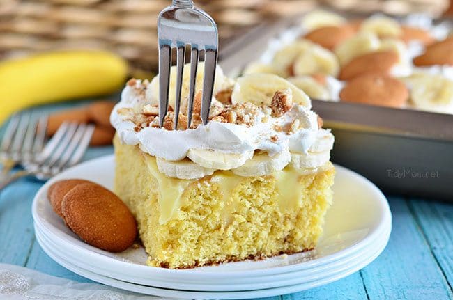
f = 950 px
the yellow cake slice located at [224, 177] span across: 8cm
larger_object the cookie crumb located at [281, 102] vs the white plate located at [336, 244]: the white plate
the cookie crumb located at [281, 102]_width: 1cm
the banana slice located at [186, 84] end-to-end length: 4cm
